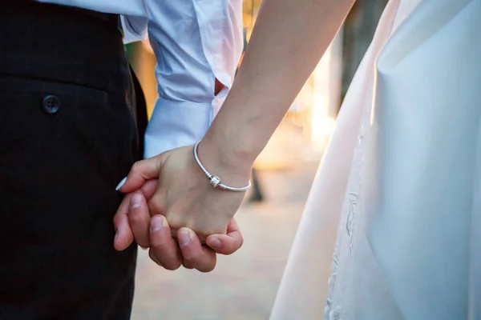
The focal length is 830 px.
The silver bracelet — real length, in millimeters? Digits only.
60
